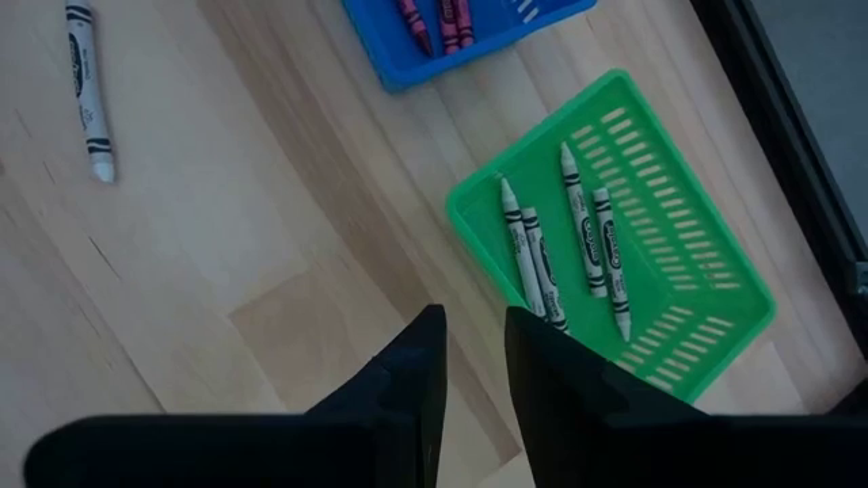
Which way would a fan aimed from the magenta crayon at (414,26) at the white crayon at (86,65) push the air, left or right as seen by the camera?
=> left
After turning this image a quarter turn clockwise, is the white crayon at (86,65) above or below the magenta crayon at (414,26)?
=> above
